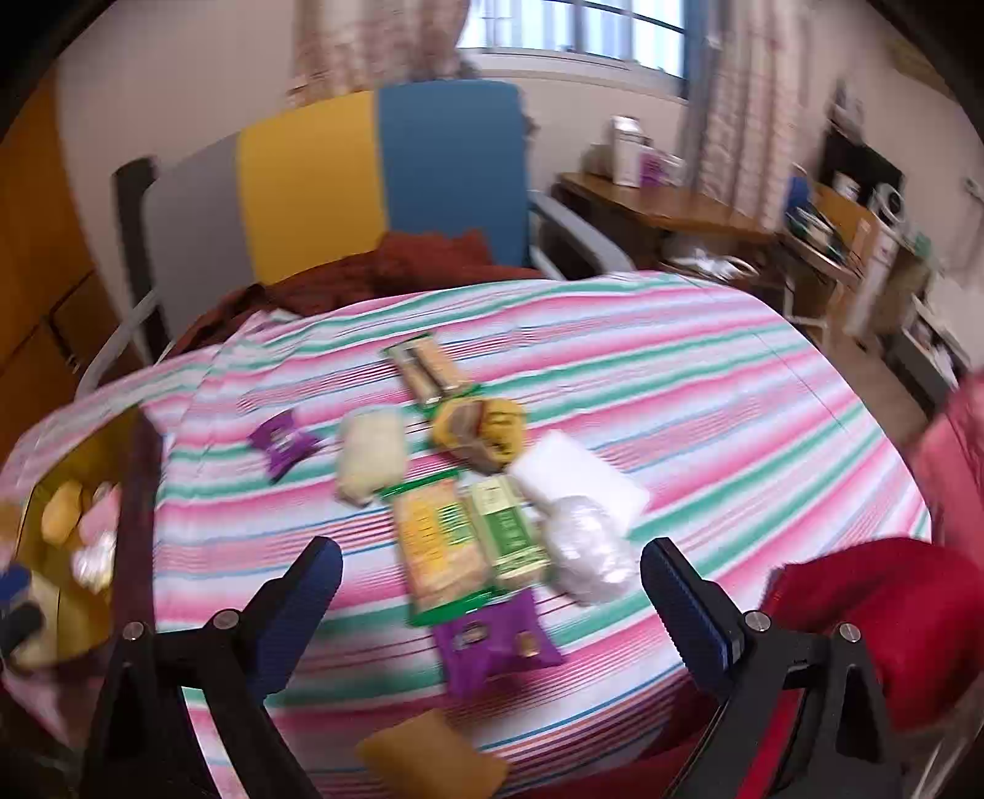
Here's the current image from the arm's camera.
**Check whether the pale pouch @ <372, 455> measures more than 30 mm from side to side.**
yes

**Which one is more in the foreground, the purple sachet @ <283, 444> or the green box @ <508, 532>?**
the green box

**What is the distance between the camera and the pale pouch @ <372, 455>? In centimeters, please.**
approx. 28.6 cm

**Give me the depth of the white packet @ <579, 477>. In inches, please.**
approx. 11.1 in

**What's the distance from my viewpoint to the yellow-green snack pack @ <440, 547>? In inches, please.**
approx. 9.4 in

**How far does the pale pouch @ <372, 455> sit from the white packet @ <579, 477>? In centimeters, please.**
approx. 16.1 cm

